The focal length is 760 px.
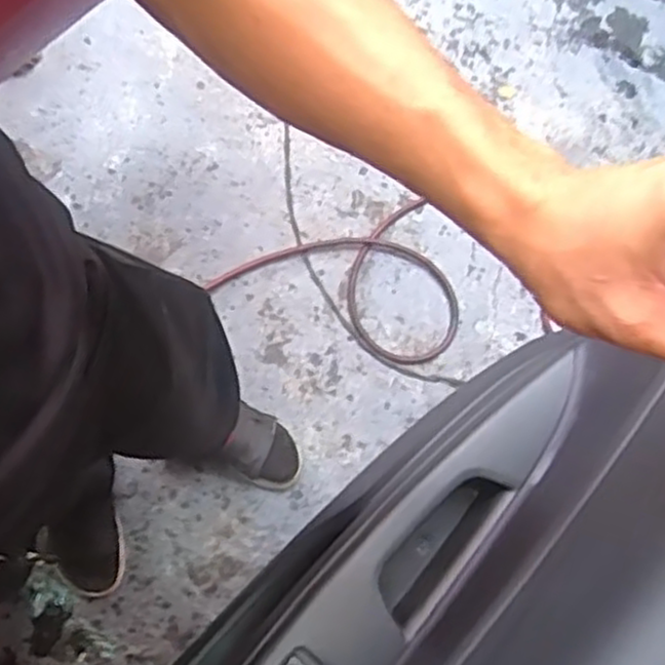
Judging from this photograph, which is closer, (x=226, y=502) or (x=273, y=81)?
(x=273, y=81)

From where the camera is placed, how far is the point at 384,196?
1.320m

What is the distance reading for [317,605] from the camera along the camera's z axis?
58.5 centimetres

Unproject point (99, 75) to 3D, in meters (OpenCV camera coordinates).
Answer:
(-0.418, -0.460, 1.331)

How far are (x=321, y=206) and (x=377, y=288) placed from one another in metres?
0.176

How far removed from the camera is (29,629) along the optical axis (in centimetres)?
115.4

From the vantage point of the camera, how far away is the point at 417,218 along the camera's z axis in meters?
1.341

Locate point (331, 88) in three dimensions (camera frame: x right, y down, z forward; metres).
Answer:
(-0.001, -0.105, 0.324)

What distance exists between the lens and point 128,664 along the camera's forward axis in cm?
115.9

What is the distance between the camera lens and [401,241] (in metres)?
1.340

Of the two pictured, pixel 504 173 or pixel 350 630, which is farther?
pixel 350 630

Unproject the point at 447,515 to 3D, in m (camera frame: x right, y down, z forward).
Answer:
(0.095, 0.152, 0.645)

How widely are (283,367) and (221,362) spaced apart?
1.688 feet

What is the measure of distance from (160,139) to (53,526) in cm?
67.3

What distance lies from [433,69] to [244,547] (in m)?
1.033

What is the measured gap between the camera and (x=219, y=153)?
1.338 m

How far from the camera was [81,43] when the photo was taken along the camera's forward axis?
1.315 metres

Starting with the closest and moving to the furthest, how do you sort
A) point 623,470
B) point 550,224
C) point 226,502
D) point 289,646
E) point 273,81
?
point 550,224, point 273,81, point 623,470, point 289,646, point 226,502

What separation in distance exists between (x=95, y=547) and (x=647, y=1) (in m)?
1.392

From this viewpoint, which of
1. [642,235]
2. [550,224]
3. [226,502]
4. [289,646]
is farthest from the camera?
[226,502]

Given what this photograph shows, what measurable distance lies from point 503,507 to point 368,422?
0.690m

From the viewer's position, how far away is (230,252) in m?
1.325

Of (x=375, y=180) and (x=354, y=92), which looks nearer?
(x=354, y=92)
